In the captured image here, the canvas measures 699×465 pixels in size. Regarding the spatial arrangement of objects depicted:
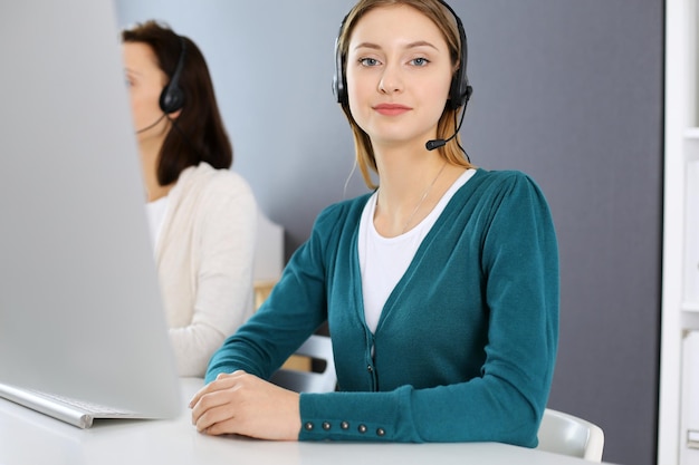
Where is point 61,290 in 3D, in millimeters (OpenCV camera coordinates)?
(-197, 40, 568)

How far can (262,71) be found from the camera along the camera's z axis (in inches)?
132

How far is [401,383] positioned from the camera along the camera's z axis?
1.20 meters

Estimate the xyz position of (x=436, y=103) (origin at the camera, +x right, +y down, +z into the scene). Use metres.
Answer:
(0.13, -0.19, 1.24)

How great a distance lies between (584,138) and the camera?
234cm

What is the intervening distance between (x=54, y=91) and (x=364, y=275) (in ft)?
2.67

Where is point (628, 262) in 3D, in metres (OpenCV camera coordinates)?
(0.76, 0.08, 2.26)

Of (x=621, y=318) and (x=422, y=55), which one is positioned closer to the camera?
(x=422, y=55)

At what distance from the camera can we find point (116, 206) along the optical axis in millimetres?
517

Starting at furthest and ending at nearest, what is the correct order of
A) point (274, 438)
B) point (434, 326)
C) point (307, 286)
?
1. point (307, 286)
2. point (434, 326)
3. point (274, 438)

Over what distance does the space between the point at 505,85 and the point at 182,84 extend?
1.04 m

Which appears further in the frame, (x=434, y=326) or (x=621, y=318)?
(x=621, y=318)

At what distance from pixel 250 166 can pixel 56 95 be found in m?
2.93

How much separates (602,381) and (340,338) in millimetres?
1314

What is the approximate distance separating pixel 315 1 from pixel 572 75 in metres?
1.15

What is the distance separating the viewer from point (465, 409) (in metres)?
0.98

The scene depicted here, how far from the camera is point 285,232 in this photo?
10.7ft

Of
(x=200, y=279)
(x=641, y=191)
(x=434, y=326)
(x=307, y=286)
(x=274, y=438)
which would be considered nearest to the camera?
(x=274, y=438)

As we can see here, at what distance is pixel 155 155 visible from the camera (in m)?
2.02

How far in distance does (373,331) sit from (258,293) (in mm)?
1736

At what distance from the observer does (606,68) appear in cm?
229

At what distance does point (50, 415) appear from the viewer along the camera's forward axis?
1032 mm

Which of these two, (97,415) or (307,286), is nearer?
(97,415)
